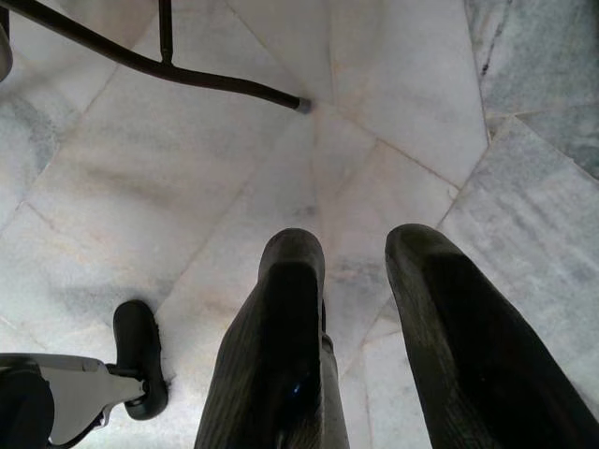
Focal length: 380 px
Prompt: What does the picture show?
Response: Two dark gripper fingers point over a pale marble-like tiled floor, with a dark metal tube frame at the top left and a black caster wheel at the bottom left.

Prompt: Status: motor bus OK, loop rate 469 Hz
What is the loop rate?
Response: The loop rate is 469 Hz.

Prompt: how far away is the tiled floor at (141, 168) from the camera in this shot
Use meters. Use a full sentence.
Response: As far as I can tell, the tiled floor at (141, 168) is 0.662 m from the camera.

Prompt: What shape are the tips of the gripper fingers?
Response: Rounded.

